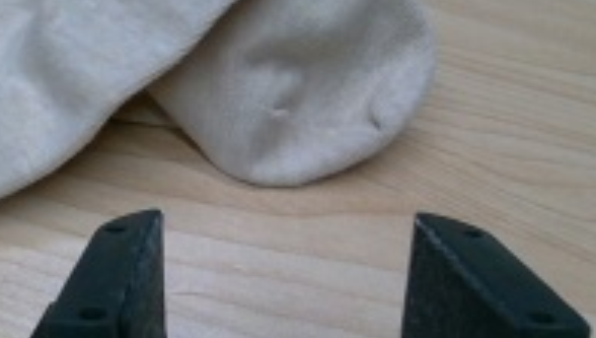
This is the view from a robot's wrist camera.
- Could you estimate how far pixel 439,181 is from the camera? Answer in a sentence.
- Seen from the camera, pixel 439,181 lies at a depth of 0.194 m.
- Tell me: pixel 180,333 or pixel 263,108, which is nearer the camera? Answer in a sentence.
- Comparing pixel 180,333 and pixel 263,108, the smaller distance from the camera belongs to pixel 180,333.
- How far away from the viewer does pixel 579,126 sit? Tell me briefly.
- The camera is separated from pixel 579,126 by 0.223 m.
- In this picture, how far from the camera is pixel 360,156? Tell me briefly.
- The camera's distance to pixel 360,156 comes out to 0.184 m.
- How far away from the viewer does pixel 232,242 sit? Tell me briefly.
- From the lens, pixel 232,242 is about 0.166 m away.
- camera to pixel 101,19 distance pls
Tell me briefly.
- The camera depth at pixel 101,19 is 0.165 m.
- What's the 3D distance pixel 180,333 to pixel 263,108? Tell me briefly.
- The 3D distance between pixel 180,333 and pixel 263,108 comes to 0.066 m.
